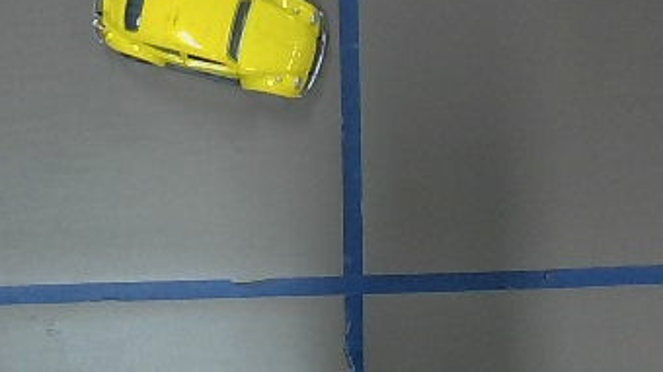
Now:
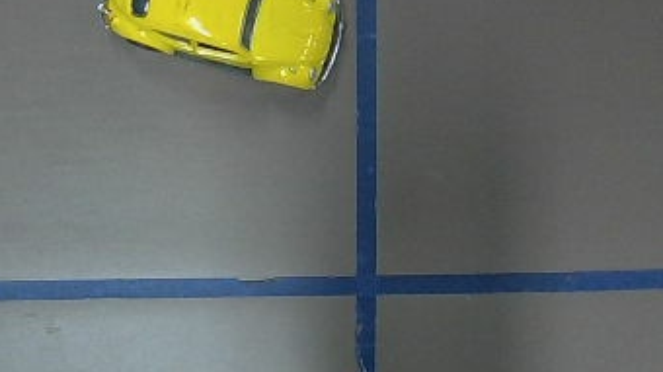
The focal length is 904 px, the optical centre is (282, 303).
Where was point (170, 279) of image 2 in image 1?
[165, 282]
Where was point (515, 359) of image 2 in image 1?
[499, 354]
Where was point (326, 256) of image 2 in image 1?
[315, 257]
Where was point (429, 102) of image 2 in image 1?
[411, 108]
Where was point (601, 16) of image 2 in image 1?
[574, 23]
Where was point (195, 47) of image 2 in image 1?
[185, 59]
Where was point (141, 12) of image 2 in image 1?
[133, 27]
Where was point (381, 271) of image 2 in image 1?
[367, 271]
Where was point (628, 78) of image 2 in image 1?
[602, 82]
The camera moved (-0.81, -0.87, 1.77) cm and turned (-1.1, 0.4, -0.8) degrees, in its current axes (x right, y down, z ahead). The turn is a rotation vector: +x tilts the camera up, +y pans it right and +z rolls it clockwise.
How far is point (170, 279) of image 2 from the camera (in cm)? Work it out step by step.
Same point in image 1: (165, 282)
Lens distortion: small
Corrected for the turn = (165, 282) rotated by (1.1, -0.4, 0.8) degrees = (159, 263)
Disparity in y = 263 - 279 = -16 px
Pixels from centre = 263 - 303 = -40 px
Depth = (focal length × move down - pixels from centre × move ahead) / disparity = (904 × (-0.87) - (-40) × 1.77) / (-16) = (-786.48 - (-70.8)) / (-16) = -715.68 / (-16) = 44.7 cm
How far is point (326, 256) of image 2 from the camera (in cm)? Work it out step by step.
Same point in image 1: (315, 257)
Lens distortion: small
Corrected for the turn = (315, 257) rotated by (1.1, -0.4, 0.8) degrees = (309, 240)
Disparity in x = 309 - 326 = -17 px
Pixels from centre = 309 - 282 = 27 px
Depth = (focal length × move right - pixels from centre × move ahead) / disparity = (904 × (-0.81) - 27 × 1.77) / (-17) = (-732.24 - 47.79) / (-17) = -780.03 / (-17) = 45.9 cm
